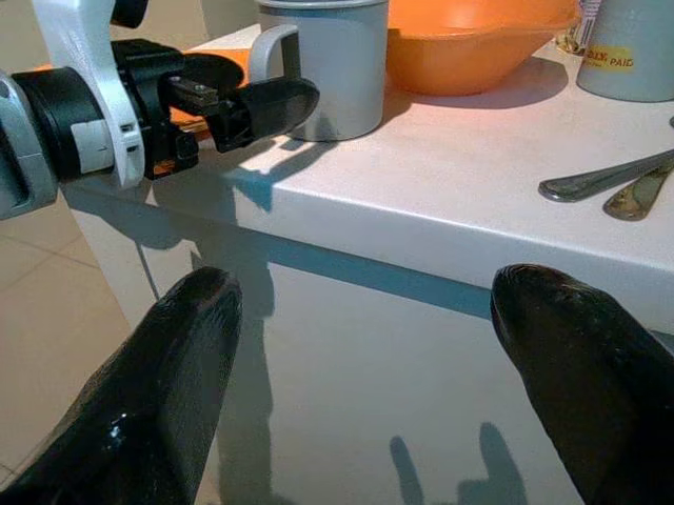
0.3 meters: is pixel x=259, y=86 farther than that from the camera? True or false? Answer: false
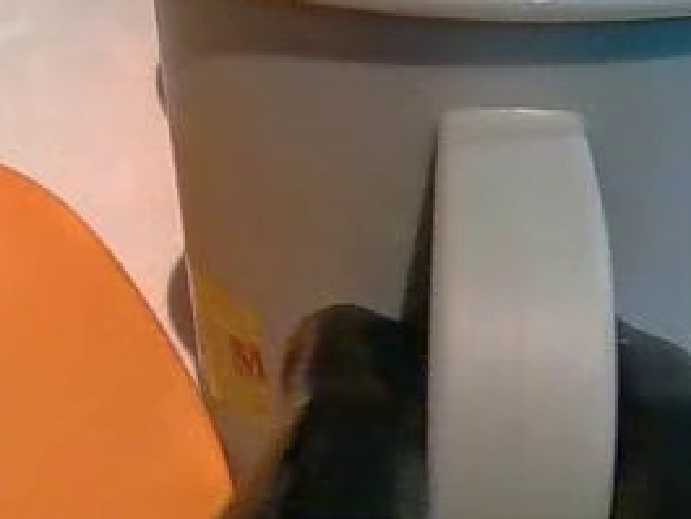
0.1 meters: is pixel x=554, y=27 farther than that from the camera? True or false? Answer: false
